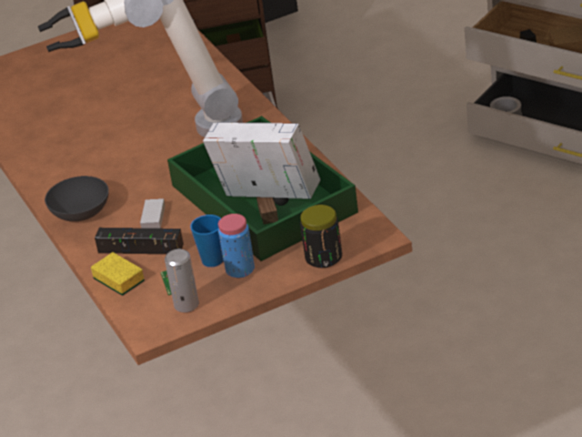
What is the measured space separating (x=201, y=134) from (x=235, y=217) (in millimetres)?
543

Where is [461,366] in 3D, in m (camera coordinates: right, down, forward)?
(0.459, 0.398, 4.669)

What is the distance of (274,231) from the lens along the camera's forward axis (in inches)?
146.67

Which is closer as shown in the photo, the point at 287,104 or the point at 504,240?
the point at 504,240

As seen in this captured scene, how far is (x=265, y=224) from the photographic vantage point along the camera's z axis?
384.5cm

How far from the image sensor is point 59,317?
504.1cm

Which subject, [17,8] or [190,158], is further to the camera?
[17,8]

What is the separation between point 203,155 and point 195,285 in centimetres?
49.2

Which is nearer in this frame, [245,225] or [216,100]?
[245,225]

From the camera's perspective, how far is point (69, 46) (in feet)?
12.734

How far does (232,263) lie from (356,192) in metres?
0.388

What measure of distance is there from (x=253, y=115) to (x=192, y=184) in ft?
1.257

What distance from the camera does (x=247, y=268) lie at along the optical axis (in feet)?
12.111

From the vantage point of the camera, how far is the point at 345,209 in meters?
3.817

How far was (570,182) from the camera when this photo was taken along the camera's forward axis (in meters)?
5.278

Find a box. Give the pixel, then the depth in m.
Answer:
(138,240), 3.792 m

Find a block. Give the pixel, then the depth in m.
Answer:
(267, 209), 3.832 m

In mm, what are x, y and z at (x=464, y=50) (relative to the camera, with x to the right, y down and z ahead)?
(595, -576, 5959)

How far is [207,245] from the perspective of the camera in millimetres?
3703
